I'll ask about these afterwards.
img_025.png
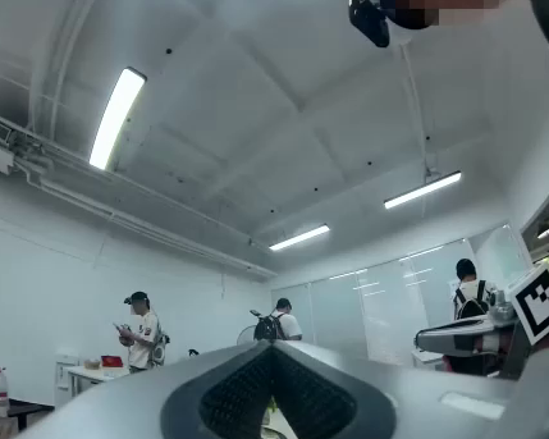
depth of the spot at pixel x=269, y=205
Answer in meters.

4.15 m

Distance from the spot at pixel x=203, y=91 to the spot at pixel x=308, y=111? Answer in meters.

1.37 m

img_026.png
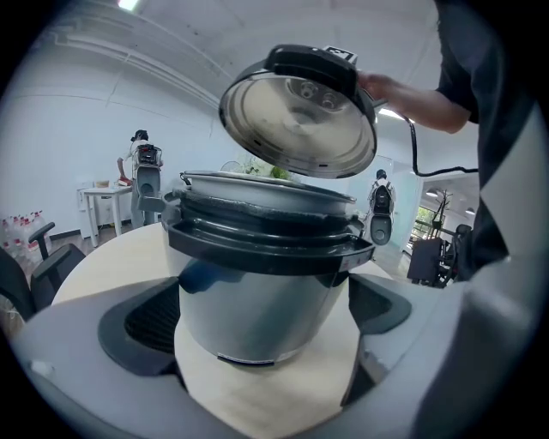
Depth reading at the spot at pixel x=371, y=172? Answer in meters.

2.79 m

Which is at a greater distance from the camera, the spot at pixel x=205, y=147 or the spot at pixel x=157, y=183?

The spot at pixel x=205, y=147

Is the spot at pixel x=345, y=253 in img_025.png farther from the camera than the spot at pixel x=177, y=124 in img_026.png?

Yes

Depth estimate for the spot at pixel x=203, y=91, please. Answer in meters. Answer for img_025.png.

2.14 m

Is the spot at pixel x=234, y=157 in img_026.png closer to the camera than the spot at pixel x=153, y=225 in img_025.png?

No

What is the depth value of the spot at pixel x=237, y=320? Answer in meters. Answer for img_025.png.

3.81 m

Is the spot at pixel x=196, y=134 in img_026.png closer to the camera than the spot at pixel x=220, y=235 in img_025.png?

Yes

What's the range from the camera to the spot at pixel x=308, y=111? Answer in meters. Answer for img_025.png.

2.51 m

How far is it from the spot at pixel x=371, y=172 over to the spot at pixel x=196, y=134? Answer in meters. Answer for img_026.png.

4.58 m

